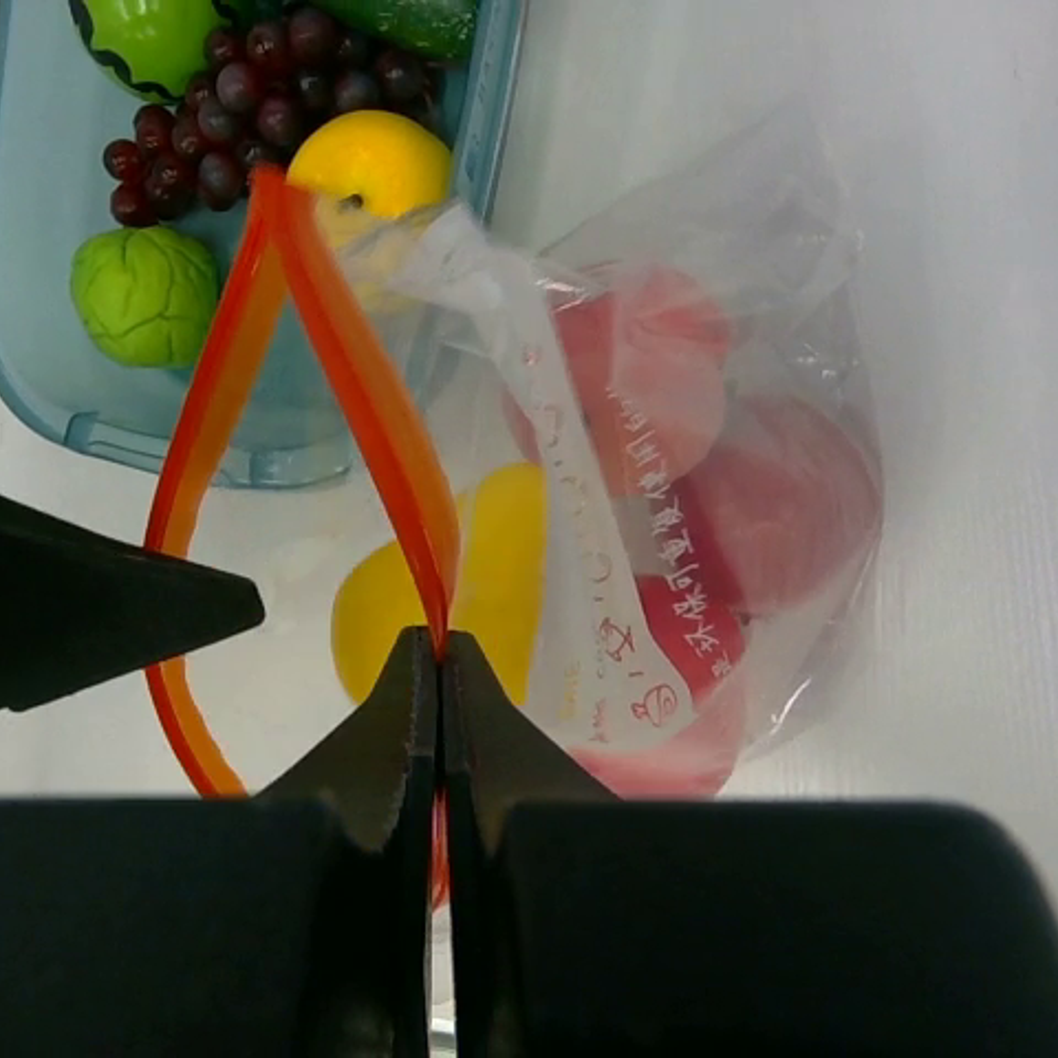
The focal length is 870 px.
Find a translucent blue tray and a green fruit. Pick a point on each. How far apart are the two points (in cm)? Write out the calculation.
Translucent blue tray: pixel (34, 329), depth ≈ 41.1 cm
Green fruit: pixel (142, 294), depth ≈ 39.4 cm
Gap across the image ≈ 5.9 cm
Depth gap = 41.1 - 39.4 = 1.7 cm
Straight-line distance = sqrt(gap across the image^2 + depth gap^2) = sqrt(5.9^2 + 1.7^2) = 6.1 cm
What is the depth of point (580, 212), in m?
0.38
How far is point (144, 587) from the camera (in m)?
0.20
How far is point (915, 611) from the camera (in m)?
0.33
